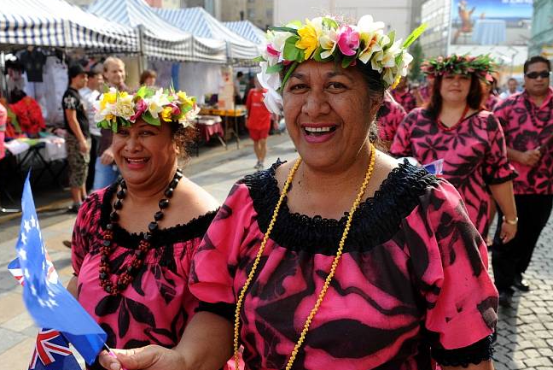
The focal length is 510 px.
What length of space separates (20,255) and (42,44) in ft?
22.1

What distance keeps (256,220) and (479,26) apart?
286ft

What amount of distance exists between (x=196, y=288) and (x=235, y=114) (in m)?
13.2

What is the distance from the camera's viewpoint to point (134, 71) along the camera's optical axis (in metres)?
12.0

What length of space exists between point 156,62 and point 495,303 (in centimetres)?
1363

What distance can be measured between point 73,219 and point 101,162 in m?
1.86

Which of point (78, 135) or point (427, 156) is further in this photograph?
point (78, 135)

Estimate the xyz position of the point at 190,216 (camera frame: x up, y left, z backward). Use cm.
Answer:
(-13, 35, -210)

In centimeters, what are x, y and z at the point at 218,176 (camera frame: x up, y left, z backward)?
(17, 114, -1004)

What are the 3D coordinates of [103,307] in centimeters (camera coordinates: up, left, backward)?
(-47, 66, -197)

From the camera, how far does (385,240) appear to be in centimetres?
132

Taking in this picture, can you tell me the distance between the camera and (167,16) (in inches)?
632

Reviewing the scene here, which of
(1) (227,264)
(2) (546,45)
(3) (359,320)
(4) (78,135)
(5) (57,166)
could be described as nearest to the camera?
(3) (359,320)

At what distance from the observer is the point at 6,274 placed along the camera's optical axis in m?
5.05

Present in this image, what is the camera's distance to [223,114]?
48.2 ft

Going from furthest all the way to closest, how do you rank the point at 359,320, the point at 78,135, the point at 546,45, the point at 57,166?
the point at 546,45 > the point at 57,166 > the point at 78,135 > the point at 359,320

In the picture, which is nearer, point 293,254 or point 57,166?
point 293,254

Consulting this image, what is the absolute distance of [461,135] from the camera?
3.31 m

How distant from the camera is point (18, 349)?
3.67m

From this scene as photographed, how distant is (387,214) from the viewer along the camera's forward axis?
135 centimetres

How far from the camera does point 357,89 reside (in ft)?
4.66

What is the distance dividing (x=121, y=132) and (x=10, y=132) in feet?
22.3

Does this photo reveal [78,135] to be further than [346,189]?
Yes
